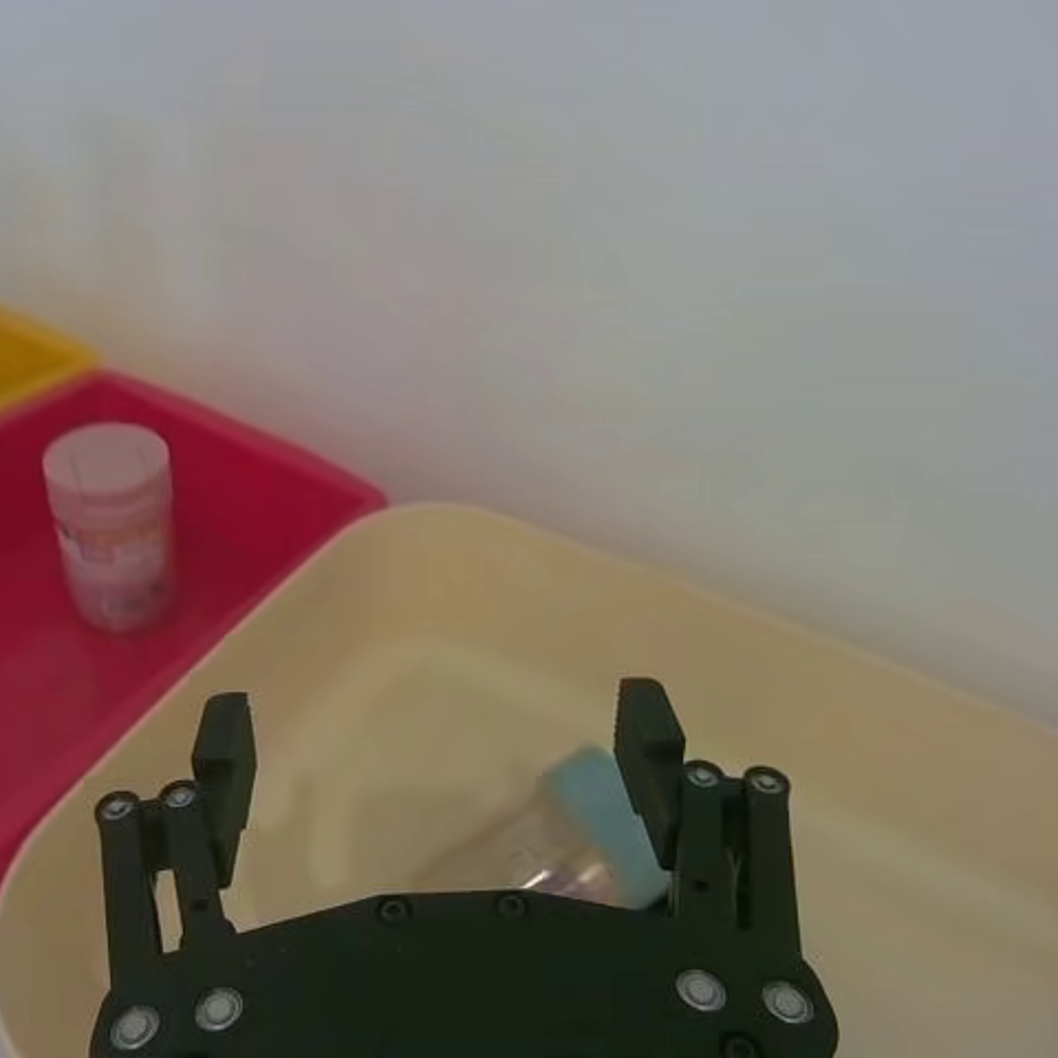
Let me know the length of the pink jar. Use centimeters. No need to be exact. Reply in plain English.

The maximum extent of the pink jar is roughly 9 cm.

I need the width of the pink jar. Use centimeters. No need to be exact. Reply in plain English.

To grasp the pink jar, the gripper must open about 4 cm.

